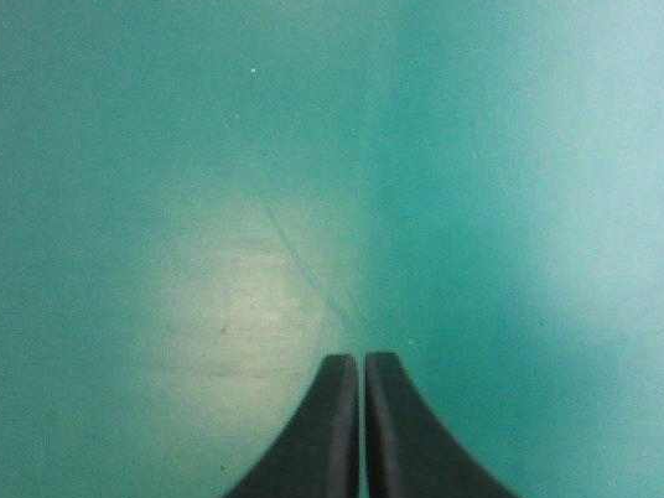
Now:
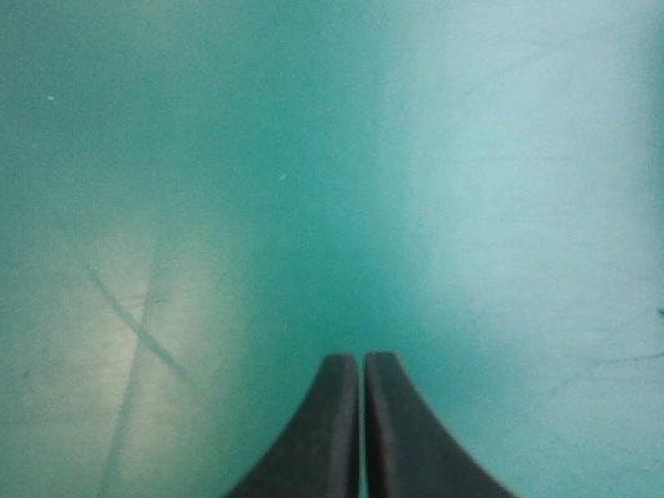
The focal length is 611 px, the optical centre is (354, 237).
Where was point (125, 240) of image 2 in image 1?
[317, 209]
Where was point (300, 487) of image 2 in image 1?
on the gripper
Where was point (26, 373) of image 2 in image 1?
[225, 328]
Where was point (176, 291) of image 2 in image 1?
[363, 260]
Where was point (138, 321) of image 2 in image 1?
[326, 287]
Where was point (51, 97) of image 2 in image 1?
[253, 69]
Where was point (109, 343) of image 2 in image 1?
[299, 306]
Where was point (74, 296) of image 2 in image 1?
[269, 260]
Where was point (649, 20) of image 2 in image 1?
out of view
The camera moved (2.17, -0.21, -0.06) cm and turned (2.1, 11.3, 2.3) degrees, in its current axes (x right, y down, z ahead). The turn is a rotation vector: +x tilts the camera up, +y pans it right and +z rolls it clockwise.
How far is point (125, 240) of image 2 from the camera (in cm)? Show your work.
Match in image 1: (317, 209)
Lens distortion: small
Without the rotation = (317, 209) rotated by (-2.1, -11.3, -2.3) degrees = (192, 235)
Disparity in x = 192 - 125 = 67 px
Pixels from centre = 192 - 354 = -162 px
Depth = (focal length · move right - pixels from centre · move ahead) / disparity = (611 · 2.17 - (-162) · (-0.06)) / 67 = (1325.87 - 9.72) / 67 = 1316.15 / 67 = 19.6 cm
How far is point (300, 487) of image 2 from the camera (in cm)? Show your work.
Match in image 1: it moves with the camera, so can't triangulate
Depth by eye ≈ 7.3 cm
